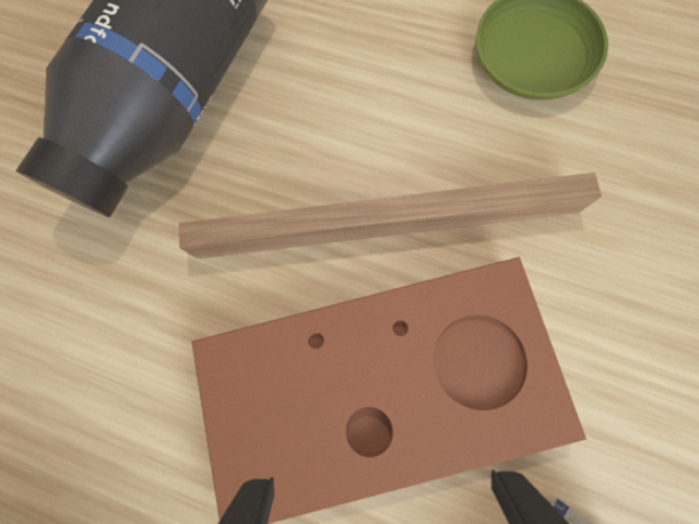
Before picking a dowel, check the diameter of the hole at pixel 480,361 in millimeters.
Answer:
30 mm
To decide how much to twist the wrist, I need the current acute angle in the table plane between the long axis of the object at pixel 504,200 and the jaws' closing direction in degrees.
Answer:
5 degrees
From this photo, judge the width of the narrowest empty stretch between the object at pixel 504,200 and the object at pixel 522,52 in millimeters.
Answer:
35 mm
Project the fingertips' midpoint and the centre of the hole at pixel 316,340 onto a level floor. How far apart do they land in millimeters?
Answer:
36 mm
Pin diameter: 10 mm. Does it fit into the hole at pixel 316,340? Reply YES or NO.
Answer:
NO
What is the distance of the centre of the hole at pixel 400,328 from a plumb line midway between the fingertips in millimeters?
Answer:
35 mm
